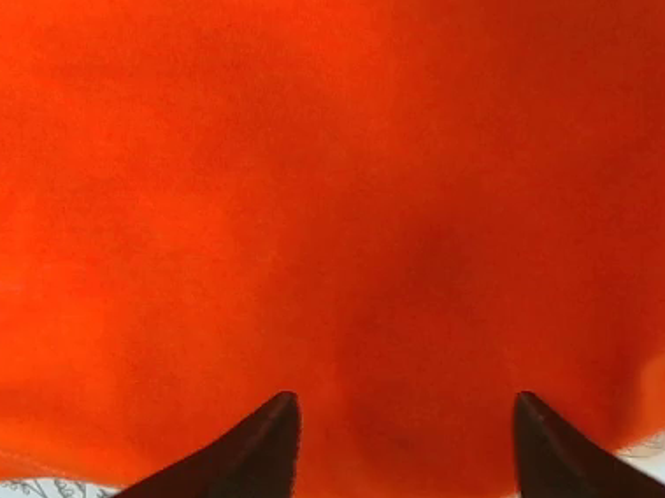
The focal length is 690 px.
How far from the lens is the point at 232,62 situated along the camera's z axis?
164mm

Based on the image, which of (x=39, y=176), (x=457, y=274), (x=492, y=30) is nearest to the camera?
(x=492, y=30)

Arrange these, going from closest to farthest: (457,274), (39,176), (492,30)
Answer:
1. (492,30)
2. (457,274)
3. (39,176)

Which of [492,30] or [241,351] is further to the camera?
[241,351]

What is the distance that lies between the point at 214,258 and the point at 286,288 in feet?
0.069

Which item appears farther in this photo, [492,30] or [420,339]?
[420,339]

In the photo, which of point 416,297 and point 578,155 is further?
point 416,297

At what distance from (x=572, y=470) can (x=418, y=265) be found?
3.12 inches

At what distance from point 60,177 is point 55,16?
4.2 centimetres

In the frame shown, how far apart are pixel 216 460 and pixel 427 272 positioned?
0.078 meters

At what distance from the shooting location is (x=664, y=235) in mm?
141

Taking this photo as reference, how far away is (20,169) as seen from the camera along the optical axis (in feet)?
0.629

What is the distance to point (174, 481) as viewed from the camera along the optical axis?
0.310 feet

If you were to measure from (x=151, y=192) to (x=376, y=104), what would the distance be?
0.065 m

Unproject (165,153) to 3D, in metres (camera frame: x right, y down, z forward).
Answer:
(-0.041, -0.023, 0.179)

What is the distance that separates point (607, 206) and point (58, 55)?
0.130 metres

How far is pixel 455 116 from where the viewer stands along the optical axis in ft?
0.496

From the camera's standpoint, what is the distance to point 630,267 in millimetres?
145

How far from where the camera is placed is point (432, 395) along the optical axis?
0.558ft

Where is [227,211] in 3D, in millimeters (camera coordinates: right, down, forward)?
(-26, -9, 179)

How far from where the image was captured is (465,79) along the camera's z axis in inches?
5.81

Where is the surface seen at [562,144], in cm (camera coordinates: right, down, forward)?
(4.9, -2.2, 14.5)

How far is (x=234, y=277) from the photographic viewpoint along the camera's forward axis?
0.608 ft
